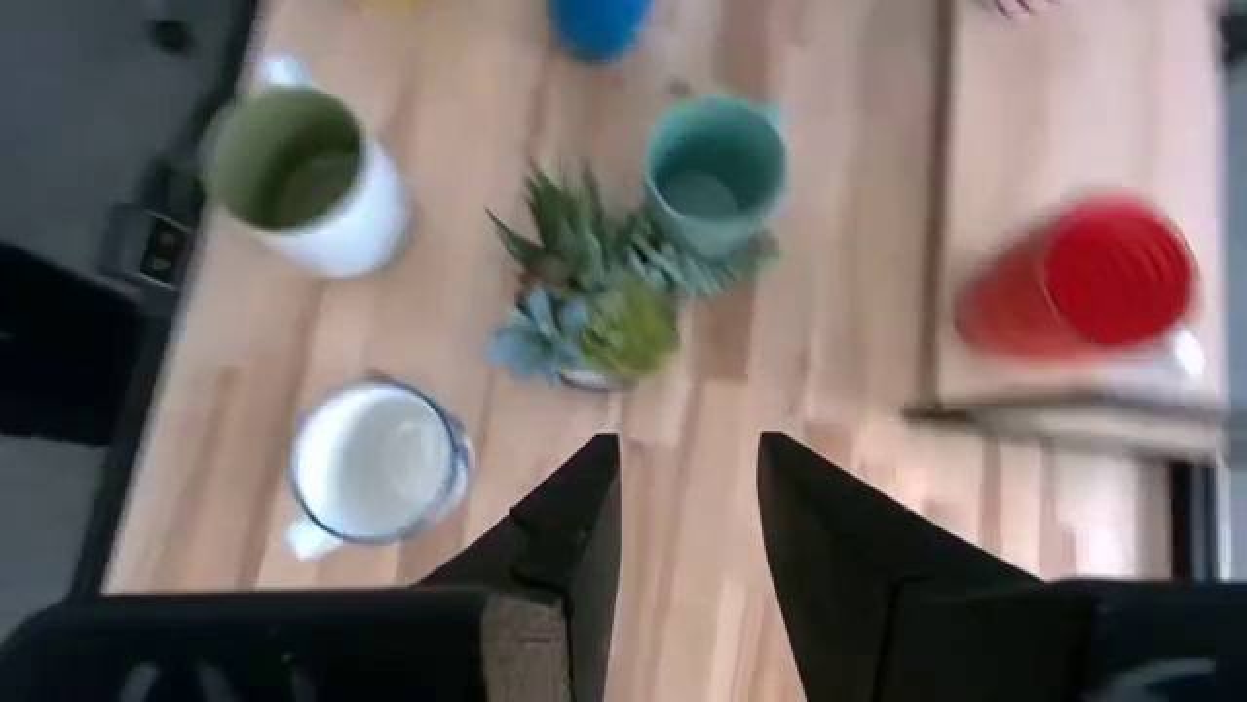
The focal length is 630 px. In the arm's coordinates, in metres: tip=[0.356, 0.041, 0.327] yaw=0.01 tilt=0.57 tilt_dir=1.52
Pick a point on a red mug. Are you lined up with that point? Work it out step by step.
Red mug: pixel (1084, 293)
Spot straight below the gripper: (631, 480)
Offset right in the picture: about 0.237 m
Offset up in the picture: about 0.096 m
Picture right, in the arm's axes = (cos(yaw), sin(yaw)) = (cos(0.01), sin(0.01)) = (1.000, 0.010)
Picture up, in the arm's axes = (-sin(yaw), cos(yaw)) = (-0.010, 1.000)
Move = offset right * picture right + offset up * picture up = 0.237 * (1.000, 0.010) + 0.096 * (-0.010, 1.000) = (0.236, 0.098) m
Target = tip + move = (0.356, 0.041) + (0.236, 0.098) = (0.592, 0.139) m
Distance to move = sqrt(0.236^2 + 0.098^2) = 0.256 m
Lined up (within 0.02 m)? 0.256 >= 0.02, so no
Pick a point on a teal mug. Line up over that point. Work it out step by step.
Teal mug: pixel (716, 153)
Spot straight below the gripper: (631, 480)
Offset right in the picture: about 0.056 m
Offset up in the picture: about 0.221 m
Picture right, in the arm's axes = (cos(yaw), sin(yaw)) = (cos(0.01), sin(0.01)) = (1.000, 0.010)
Picture up, in the arm's axes = (-sin(yaw), cos(yaw)) = (-0.010, 1.000)
Move = offset right * picture right + offset up * picture up = 0.056 * (1.000, 0.010) + 0.221 * (-0.010, 1.000) = (0.054, 0.222) m
Target = tip + move = (0.356, 0.041) + (0.054, 0.222) = (0.410, 0.263) m
Distance to move = sqrt(0.054^2 + 0.222^2) = 0.228 m
Lined up to begin with (within 0.02 m)? 0.228 >= 0.02, so no
